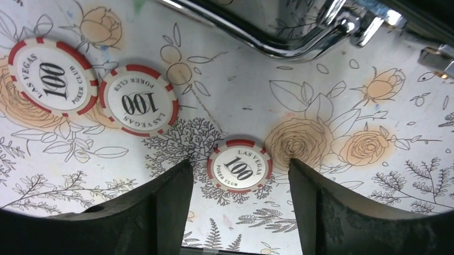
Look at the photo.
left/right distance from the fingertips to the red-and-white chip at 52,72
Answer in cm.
9.1 to the left
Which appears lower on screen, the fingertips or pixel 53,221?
Pixel 53,221
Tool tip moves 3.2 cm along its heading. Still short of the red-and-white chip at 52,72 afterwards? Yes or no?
No
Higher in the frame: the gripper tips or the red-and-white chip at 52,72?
The red-and-white chip at 52,72
